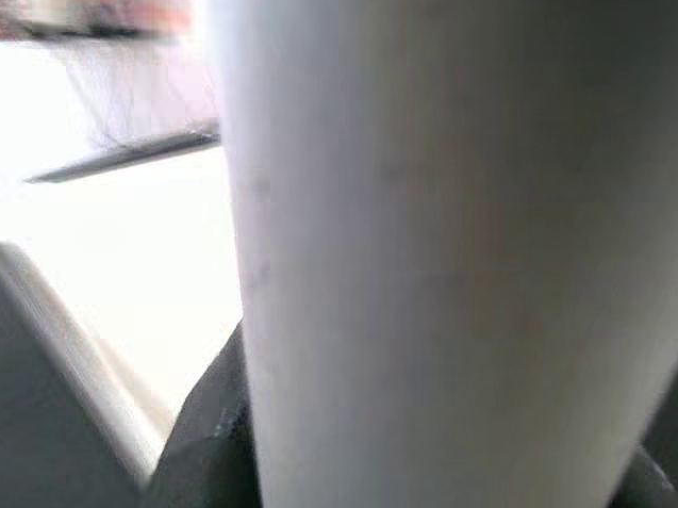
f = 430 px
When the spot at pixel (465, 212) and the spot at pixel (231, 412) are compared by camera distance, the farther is the spot at pixel (231, 412).
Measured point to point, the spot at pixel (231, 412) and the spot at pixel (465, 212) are 45 millimetres apart.
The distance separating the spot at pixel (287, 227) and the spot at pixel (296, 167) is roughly 7 millimetres.
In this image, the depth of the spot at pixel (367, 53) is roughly 40 millimetres.
